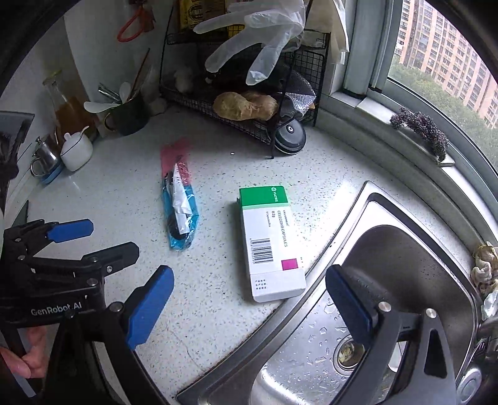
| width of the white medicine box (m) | 0.054 |
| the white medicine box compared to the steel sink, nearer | white medicine box |
